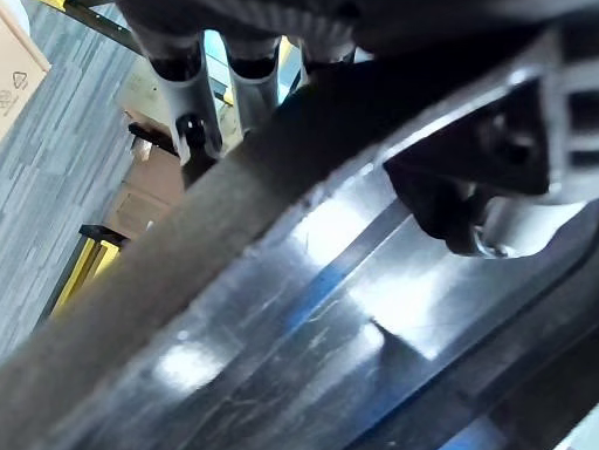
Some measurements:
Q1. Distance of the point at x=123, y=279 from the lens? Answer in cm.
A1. Its depth is about 6.7 centimeters.

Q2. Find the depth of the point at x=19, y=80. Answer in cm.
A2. Around 44.9 centimeters.

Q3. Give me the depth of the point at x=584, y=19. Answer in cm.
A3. Maybe 4.5 centimeters.

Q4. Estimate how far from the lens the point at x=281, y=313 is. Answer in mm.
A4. Estimated at 125 millimeters.

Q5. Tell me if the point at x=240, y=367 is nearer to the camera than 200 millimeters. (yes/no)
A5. yes

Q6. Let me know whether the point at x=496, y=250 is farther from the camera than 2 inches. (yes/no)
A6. yes

